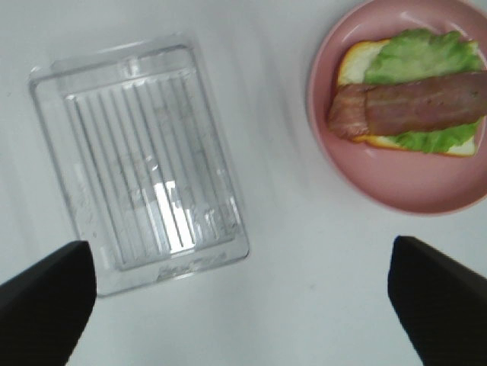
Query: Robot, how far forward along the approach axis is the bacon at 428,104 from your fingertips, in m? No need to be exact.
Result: To be level with the bacon at 428,104, the gripper must still advance 0.23 meters.
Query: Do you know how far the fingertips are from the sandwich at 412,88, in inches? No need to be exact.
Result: The distance separating the sandwich at 412,88 from the fingertips is 11 inches.
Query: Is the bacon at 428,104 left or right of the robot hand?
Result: In this image, the bacon at 428,104 sits on the gripper's right.
